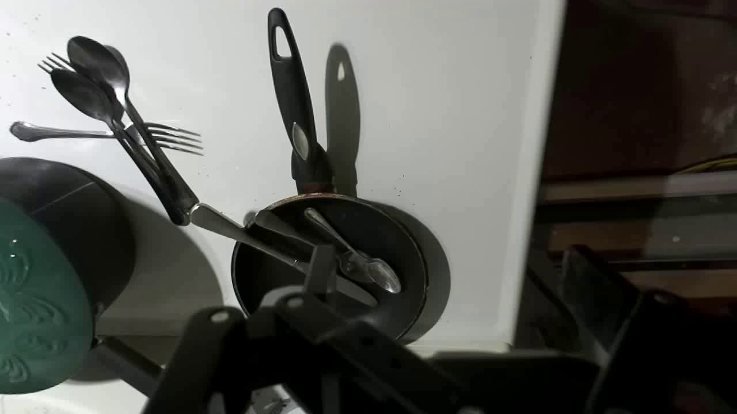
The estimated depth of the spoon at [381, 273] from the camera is 45 cm.
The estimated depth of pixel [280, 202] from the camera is 41 cm.
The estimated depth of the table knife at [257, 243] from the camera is 41 cm.
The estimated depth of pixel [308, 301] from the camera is 12 cm.
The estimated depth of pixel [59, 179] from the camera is 42 cm.
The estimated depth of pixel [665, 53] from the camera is 98 cm.
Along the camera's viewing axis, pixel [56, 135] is 43 cm out.
